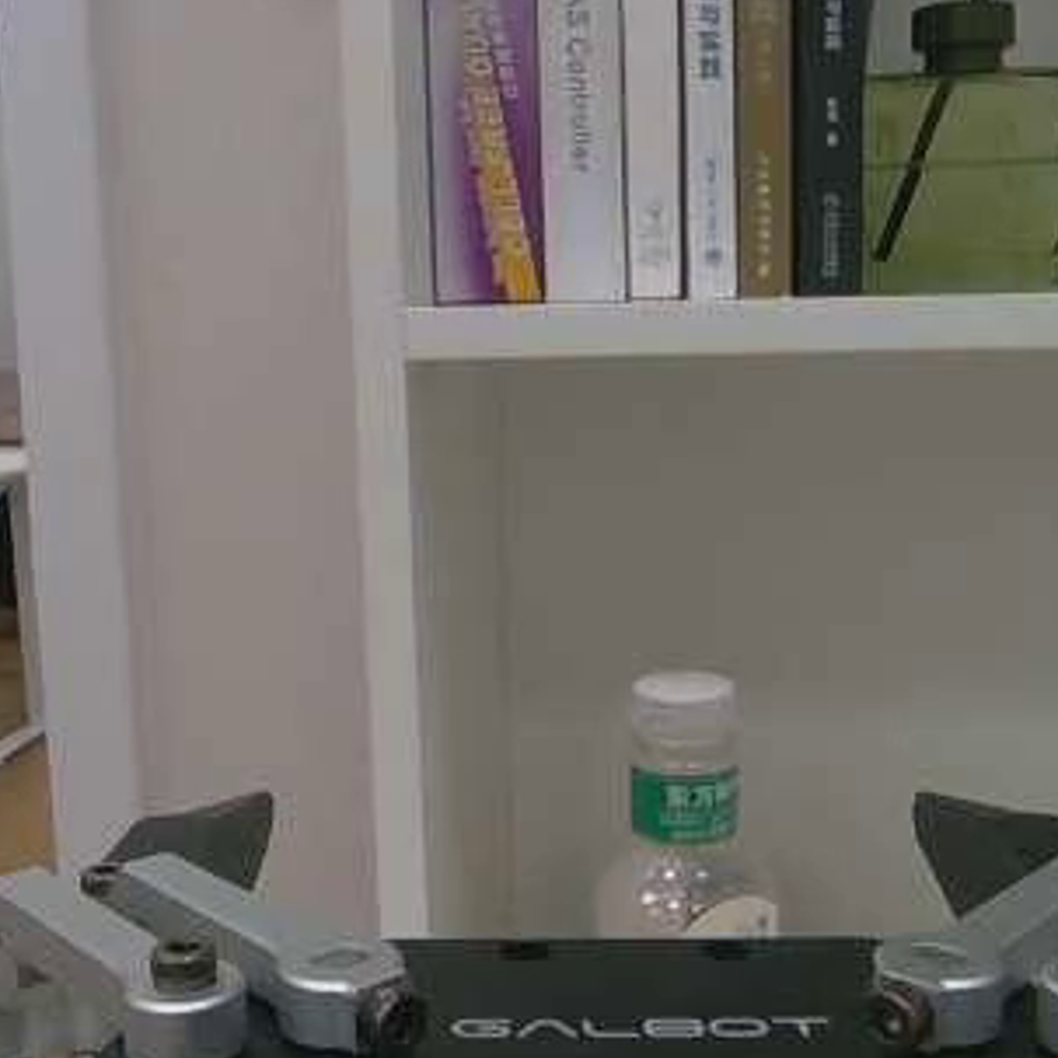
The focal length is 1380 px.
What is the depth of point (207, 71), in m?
0.71
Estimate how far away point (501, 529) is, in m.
0.71
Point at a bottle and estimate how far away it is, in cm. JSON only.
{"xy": [679, 885], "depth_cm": 50.3}
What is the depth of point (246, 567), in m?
0.75
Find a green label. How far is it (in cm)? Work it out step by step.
Location: (672, 808)
Edge pixels: (633, 806), (735, 806)
Apparent span = 735 − 633 = 102 px
True span ≈ 3.7 cm
Distance from the camera = focal length × true span ÷ apparent span = 1380 × 3.7 ÷ 102 = 50.1 cm
